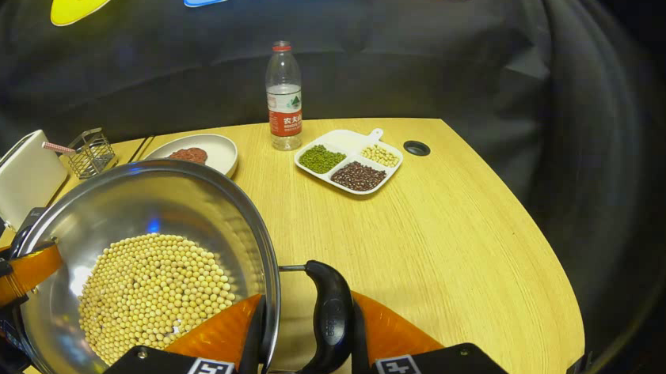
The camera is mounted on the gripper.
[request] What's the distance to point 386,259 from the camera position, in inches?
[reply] 11.3 inches
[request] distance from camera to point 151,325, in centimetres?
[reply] 13.2 centimetres
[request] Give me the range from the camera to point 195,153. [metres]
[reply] 0.411 metres
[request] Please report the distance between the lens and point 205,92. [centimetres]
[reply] 46.9 centimetres
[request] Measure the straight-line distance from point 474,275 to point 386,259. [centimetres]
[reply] 12.1 centimetres
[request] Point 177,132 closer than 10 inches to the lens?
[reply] no
